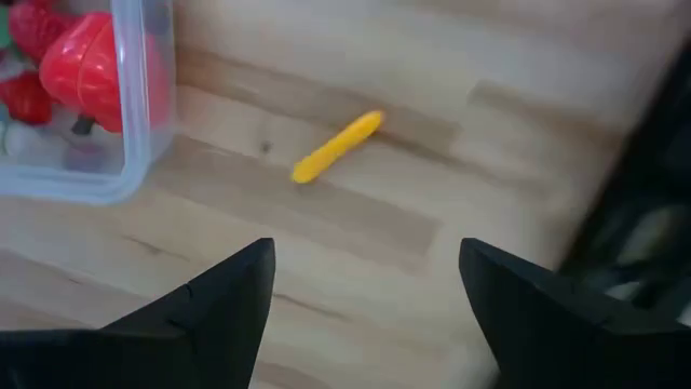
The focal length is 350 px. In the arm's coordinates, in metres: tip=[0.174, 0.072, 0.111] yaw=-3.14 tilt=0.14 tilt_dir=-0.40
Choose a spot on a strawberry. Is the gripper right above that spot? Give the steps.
Strawberry: pixel (39, 25)
Going straight down, the gripper lands at: (384, 165)
Error right in the image ≈ -0.191 m
Error up in the image ≈ 0.080 m
Image right, in the arm's axes = (cos(yaw), sin(yaw)) = (cos(-3.14), sin(-3.14)) = (-1.000, -0.002)
Image up, in the arm's axes = (-sin(yaw), cos(yaw)) = (0.002, -1.000)
Move = error right * image right + error up * image up = -0.191 * (-1.000, -0.002) + 0.080 * (0.002, -1.000) = (0.191, -0.080) m
Target = tip + move = (0.174, 0.072) + (0.191, -0.080) = (0.365, -0.008) m
Length of the move = sqrt(0.191^2 + (-0.080)^2) = 0.207 m
Lined up (within 0.02 m)? 0.207 >= 0.02, so no
